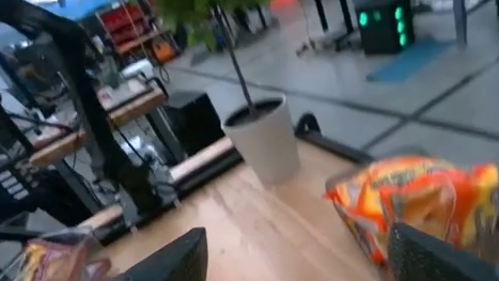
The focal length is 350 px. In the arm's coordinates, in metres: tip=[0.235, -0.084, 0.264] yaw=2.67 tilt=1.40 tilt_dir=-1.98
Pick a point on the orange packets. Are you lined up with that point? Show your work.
Orange packets: at (417, 203)
Spot straight below the gripper: below the picture
Gap right in the picture ≈ 0.078 m
Gap up in the picture ≈ 0.168 m
Picture right, in the arm's axes = (cos(yaw), sin(yaw)) = (cos(2.67), sin(2.67)) = (-0.891, 0.454)
Picture up, in the arm's axes = (-sin(yaw), cos(yaw)) = (-0.454, -0.891)
Move = gap right · picture right + gap up · picture up = 0.078 · (-0.891, 0.454) + 0.168 · (-0.454, -0.891) = (-0.146, -0.114) m
Goal = tip + move = (0.235, -0.084) + (-0.146, -0.114) = (0.089, -0.198) m
Length of the move = √((-0.146)² + (-0.114)²) = 0.185 m
Lined up (within 0.02 m)? 0.185 ≥ 0.02, so no
